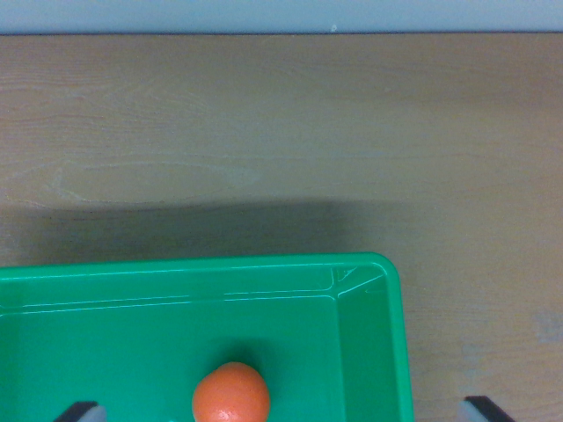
straight-line distance pixel (506, 361) to the green tray seen at (370, 299) ... 0.203 metres
Euclidean distance pixel (197, 378) to pixel (208, 262) ... 0.167 metres
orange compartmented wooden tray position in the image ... no orange compartmented wooden tray in this image
pixel (247, 114) distance from viewpoint ... 0.601 metres
